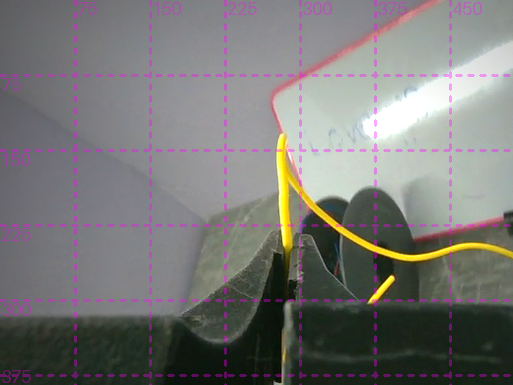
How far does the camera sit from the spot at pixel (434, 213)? 0.587 m or so.
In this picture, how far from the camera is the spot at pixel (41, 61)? Approximately 0.770 m.
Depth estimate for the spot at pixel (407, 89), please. Around 0.576 m.
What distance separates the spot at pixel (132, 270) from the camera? 0.927 m from the camera.
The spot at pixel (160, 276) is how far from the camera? Approximately 0.969 m.
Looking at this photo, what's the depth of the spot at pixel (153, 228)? It's 0.996 m away.
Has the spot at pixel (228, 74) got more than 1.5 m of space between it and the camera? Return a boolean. false
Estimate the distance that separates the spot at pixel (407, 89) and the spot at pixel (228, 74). That's roughly 0.290 m.
